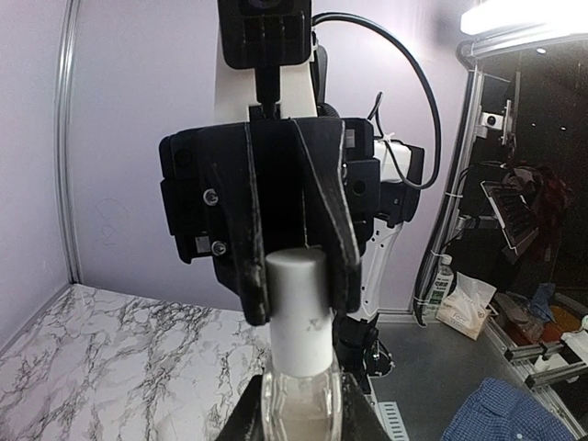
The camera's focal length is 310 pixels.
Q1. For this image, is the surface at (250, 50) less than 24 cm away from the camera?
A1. yep

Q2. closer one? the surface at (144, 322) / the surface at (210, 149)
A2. the surface at (210, 149)

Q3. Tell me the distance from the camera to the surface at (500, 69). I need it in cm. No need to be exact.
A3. 56 cm

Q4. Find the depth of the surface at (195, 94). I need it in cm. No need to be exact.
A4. 63 cm

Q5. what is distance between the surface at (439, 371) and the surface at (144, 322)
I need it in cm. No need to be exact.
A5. 70 cm

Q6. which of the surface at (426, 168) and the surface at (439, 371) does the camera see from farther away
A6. the surface at (426, 168)

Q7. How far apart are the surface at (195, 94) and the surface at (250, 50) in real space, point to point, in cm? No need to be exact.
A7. 61 cm

